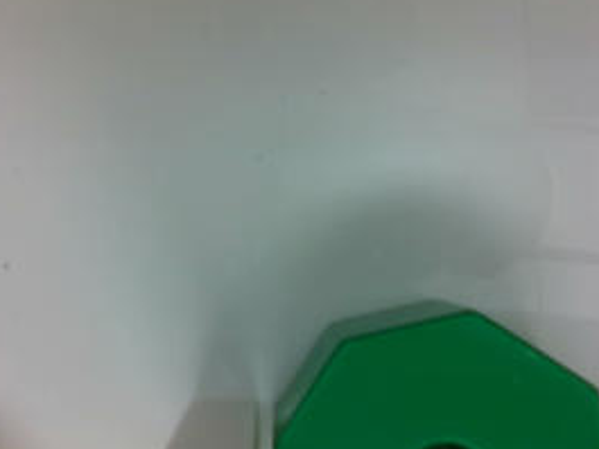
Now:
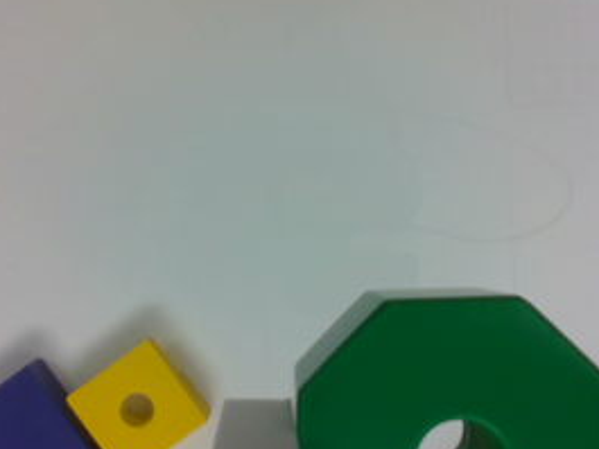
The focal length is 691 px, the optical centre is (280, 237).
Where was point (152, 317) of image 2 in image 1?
out of view
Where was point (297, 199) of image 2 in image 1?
[315, 165]
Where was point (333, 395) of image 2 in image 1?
moved
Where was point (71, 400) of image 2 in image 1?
out of view
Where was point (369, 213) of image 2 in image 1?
[484, 196]
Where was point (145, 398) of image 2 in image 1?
out of view
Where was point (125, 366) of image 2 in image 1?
out of view
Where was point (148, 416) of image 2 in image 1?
out of view
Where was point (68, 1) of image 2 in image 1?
out of view
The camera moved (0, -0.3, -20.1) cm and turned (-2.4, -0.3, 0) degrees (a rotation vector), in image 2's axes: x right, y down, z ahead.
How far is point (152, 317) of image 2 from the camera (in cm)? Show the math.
In image 1: out of view, so can't triangulate
Depth by eye ≈ 35.6 cm
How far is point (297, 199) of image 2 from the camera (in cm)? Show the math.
In image 1: (315, 165)
Lens distortion: small
Without the rotation = (315, 165) rotated by (2.4, 0.3, 0) degrees = (319, 136)
Disparity in y = 136 - 199 = -63 px
Pixels from centre = 136 - 237 = -101 px
Depth = (focal length × move down - pixels from centre × move ahead) / disparity = (691 × (-0.3) - (-101) × (-20.1)) / (-63) = (-207.3 - 2030.1) / (-63) = -2237.4 / (-63) = 35.5 cm
